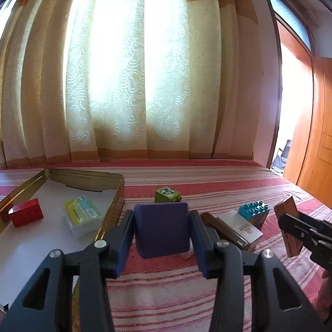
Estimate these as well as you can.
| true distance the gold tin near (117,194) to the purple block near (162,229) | 5.9 inches. |
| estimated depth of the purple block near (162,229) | 3.9 inches. |
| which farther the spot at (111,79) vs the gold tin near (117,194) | The spot at (111,79). |
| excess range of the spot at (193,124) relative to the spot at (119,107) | 4.5 inches. |
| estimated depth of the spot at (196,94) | 19.8 inches. |
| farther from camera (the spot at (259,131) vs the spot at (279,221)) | The spot at (259,131). |
